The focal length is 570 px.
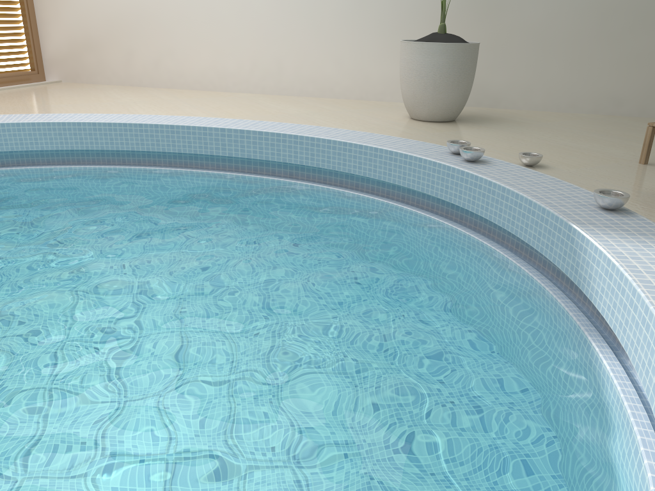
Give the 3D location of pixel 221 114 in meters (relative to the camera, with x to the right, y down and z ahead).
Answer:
(-0.93, -1.14, 4.96)

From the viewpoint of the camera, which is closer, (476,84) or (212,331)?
(212,331)

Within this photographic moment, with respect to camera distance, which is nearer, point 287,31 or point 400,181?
point 400,181

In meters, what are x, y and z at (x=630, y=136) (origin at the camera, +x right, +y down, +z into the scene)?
(2.37, -0.85, 4.44)

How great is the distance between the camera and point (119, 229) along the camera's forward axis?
9.89 feet

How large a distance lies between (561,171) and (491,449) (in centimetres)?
226

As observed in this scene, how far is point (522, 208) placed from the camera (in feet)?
8.57

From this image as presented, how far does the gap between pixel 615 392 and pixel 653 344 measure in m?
0.30

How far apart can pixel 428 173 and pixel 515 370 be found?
1.60 meters

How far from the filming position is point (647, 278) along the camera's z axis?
5.79 ft

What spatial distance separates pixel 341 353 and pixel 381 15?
4626 millimetres

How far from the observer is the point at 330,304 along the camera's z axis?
7.46 feet

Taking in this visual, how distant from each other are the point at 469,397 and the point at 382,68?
4727mm

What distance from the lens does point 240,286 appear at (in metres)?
2.41

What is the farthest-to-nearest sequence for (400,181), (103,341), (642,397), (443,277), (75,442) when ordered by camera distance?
(400,181) → (443,277) → (103,341) → (642,397) → (75,442)

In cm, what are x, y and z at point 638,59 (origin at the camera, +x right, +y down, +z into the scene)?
(286, -171, 522)

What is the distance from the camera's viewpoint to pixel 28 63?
23.0 feet

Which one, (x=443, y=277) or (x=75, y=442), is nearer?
(x=75, y=442)

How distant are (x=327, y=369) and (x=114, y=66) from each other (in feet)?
19.7

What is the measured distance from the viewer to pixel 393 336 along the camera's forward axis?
6.75ft

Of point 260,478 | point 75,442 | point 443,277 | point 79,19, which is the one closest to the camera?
point 260,478

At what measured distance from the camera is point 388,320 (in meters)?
2.17

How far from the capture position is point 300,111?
5.23 m
